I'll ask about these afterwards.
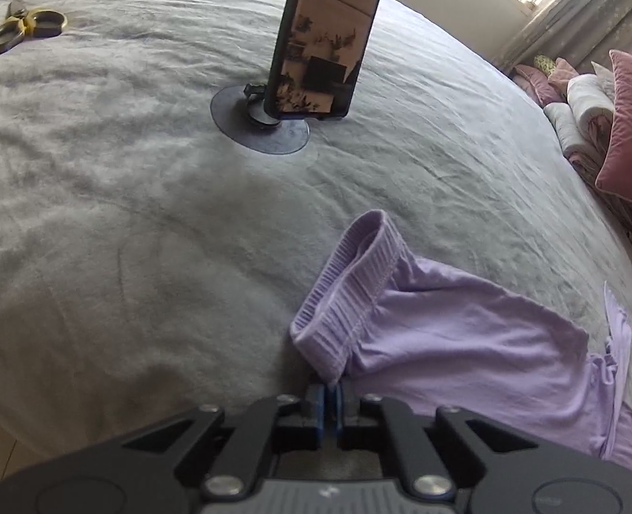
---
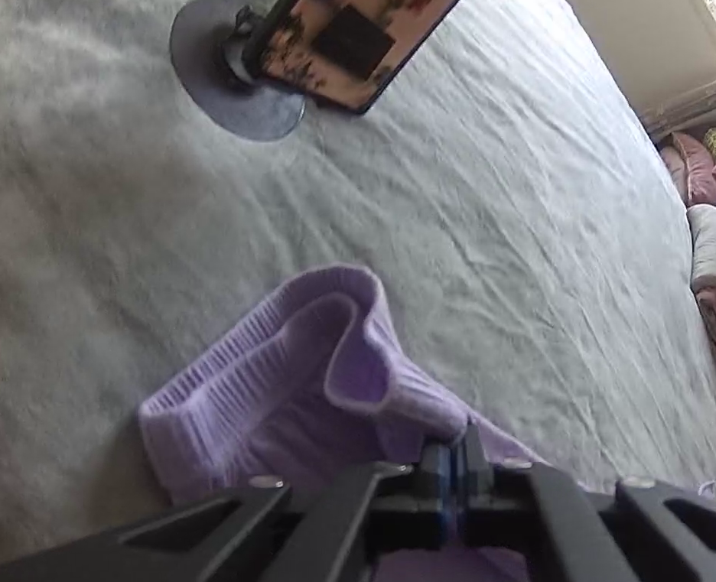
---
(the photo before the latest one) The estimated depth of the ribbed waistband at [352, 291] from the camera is 178 mm.
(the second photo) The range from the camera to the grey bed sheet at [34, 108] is 170 mm.
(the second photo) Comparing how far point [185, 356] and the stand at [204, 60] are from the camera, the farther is the stand at [204, 60].
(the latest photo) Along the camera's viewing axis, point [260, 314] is 211 mm out.
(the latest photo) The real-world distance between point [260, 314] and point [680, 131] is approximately 2570 mm.
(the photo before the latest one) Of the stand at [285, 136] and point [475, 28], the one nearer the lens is the stand at [285, 136].
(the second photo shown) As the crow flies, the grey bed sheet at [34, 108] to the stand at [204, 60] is 105 mm.
